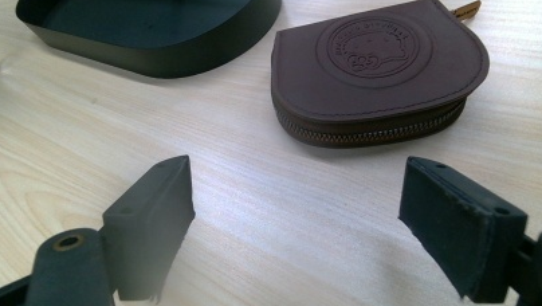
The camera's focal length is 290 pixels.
The spot at pixel 224,196 sits deeper in the scene than the spot at pixel 262,293, by 3.0 centimetres.
In the comparison between the spot at pixel 238,20 and the spot at pixel 262,252, the closer to the camera is the spot at pixel 262,252.
distance from the spot at pixel 238,20 to the spot at pixel 256,16 is roughly 1.8 centimetres
